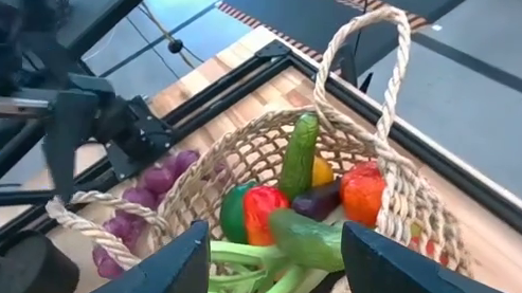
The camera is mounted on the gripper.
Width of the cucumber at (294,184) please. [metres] About 0.035 metres across.
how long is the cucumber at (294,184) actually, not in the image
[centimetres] 10.6 centimetres or so.
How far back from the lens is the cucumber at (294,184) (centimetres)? I'd estimate 41.1 centimetres.
